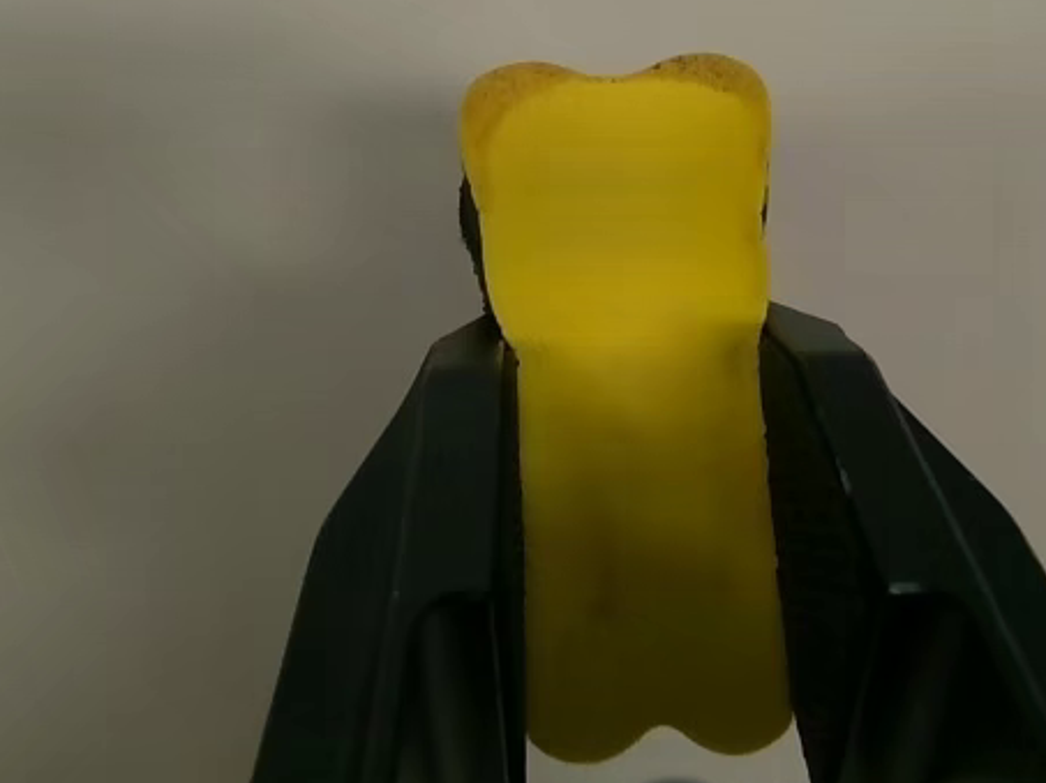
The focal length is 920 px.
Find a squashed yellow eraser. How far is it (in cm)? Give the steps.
Position in the image: (631, 423)
Endpoints: (613, 77), (645, 729)
Apparent size = sqrt((645 - 613)**2 + (729 - 77)**2) = 653 px
Real size ~ 6.0 cm
Depth = focal length * real size / apparent size = 920 * 6.0 / 653 = 8.5 cm
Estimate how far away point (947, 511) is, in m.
0.07
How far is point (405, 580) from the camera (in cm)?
6.1
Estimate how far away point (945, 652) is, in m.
0.06
